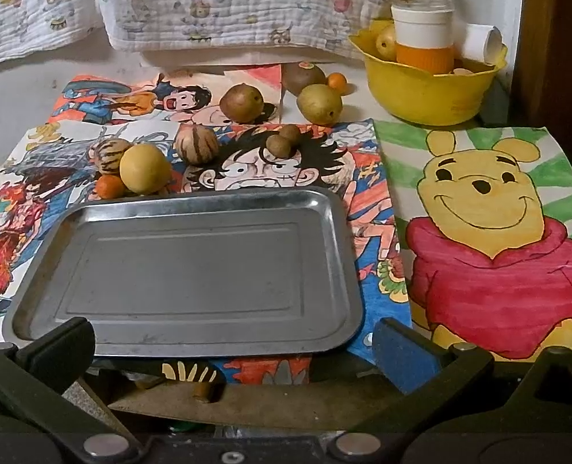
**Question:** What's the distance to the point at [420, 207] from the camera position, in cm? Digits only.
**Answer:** 42.7

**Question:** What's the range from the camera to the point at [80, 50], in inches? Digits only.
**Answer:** 25.3

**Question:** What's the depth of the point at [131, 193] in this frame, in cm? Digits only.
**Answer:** 46.9

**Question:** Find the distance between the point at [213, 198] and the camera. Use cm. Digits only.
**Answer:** 44.2

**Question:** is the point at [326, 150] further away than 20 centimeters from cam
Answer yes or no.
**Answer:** yes

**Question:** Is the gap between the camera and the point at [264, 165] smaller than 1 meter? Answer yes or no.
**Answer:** yes

